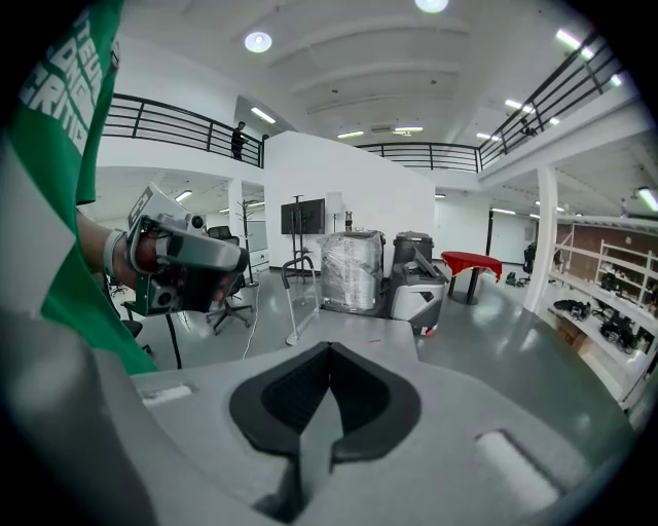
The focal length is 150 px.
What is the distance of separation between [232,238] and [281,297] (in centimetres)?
120.9

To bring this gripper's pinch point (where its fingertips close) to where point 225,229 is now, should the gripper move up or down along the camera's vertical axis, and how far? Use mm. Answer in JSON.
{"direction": "up", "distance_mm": 551}

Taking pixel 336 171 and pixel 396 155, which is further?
pixel 396 155

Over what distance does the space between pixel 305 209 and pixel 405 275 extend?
235.9 centimetres

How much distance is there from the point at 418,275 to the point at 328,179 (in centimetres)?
269.0

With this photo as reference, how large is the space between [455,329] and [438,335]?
0.30m

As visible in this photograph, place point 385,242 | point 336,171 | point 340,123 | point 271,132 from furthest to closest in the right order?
point 340,123 > point 271,132 > point 336,171 > point 385,242

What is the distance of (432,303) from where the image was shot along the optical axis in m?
1.35

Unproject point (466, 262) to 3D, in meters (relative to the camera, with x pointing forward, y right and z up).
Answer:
(1.775, 1.933, 0.065)

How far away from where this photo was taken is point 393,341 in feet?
4.00

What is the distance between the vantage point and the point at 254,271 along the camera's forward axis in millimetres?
3936

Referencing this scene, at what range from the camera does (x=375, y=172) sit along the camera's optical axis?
2.64 metres

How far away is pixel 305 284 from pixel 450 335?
8.394 feet

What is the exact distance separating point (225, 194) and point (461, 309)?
695.2 cm

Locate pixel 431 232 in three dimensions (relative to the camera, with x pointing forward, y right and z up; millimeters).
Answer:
(2538, 1886, 639)

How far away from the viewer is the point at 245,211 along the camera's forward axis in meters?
2.70

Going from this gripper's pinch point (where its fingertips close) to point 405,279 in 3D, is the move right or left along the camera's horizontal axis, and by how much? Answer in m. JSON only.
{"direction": "right", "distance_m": 0.755}

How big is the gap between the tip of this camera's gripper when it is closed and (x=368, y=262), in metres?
1.55

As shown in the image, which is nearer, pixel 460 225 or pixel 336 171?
pixel 336 171

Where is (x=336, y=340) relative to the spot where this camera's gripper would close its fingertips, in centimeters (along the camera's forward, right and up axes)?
(117.1, 6.9, -59.1)

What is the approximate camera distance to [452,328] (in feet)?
4.96

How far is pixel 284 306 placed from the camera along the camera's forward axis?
7.235ft

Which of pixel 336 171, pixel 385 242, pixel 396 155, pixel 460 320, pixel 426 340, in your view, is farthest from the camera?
pixel 396 155

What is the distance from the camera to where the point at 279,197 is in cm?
358.3

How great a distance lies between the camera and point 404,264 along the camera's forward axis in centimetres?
173.7

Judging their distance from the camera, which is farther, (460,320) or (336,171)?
(336,171)

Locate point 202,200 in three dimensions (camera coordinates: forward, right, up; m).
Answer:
(4.607, -4.809, 2.503)
